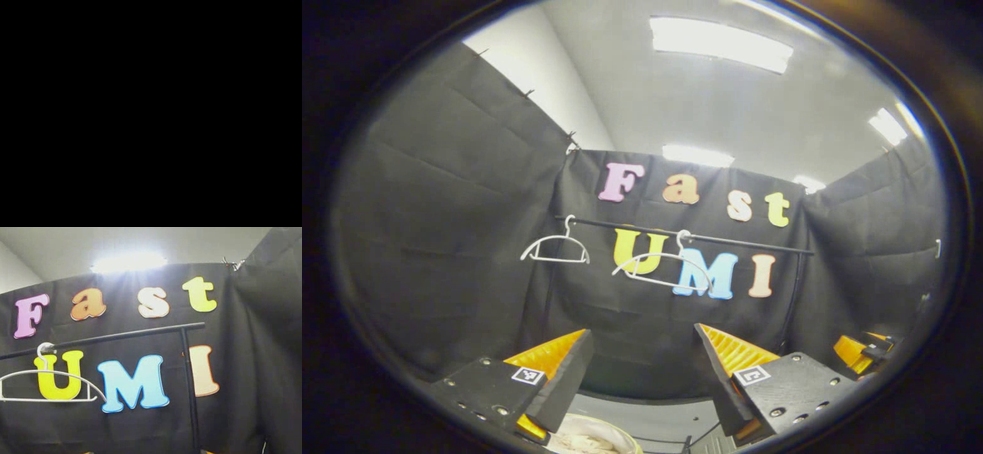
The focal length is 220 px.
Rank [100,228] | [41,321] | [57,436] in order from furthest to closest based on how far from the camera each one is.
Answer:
[100,228] → [41,321] → [57,436]

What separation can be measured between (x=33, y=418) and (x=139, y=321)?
86.6 cm

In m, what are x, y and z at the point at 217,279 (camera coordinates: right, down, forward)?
(0.446, -0.480, 1.340)

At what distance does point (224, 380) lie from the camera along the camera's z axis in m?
1.082

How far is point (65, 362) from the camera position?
3.565 ft

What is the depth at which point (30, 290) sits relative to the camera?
1.251m

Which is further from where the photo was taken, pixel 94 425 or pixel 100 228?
pixel 100 228

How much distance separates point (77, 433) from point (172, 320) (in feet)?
2.906

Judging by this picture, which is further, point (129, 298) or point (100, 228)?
point (100, 228)

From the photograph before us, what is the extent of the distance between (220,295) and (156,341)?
1.823 feet

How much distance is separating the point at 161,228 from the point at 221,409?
90.83 inches

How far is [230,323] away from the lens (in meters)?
1.196

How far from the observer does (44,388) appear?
3.376 feet

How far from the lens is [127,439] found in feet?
3.164

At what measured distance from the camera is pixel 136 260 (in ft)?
9.301

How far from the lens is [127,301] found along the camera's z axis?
124.4cm

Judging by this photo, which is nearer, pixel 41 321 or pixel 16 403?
pixel 16 403

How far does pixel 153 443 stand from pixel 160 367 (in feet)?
1.507

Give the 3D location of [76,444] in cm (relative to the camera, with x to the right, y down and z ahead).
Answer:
(-39.3, 61.2, 93.1)

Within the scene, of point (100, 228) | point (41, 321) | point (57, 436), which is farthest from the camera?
point (100, 228)

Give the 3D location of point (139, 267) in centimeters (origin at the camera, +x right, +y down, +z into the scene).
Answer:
(-7.8, -56.6, 136.3)

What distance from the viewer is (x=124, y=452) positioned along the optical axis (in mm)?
940

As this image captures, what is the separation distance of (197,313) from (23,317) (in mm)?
1096
